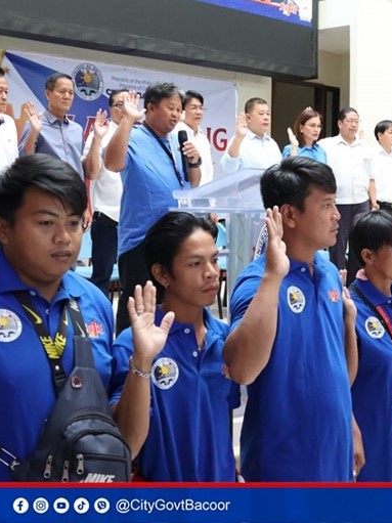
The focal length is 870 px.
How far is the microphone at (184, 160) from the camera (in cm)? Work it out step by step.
Opposite edges: (182, 129), (184, 181)
Physical size across the line of sight ≈ 23.4 cm
Size in pixels = √((184 − 182)² + (181 − 129)²) = 52 px
Depth = focal length × physical size / size in pixels = 870 × 23.4 / 52 = 391.5 cm
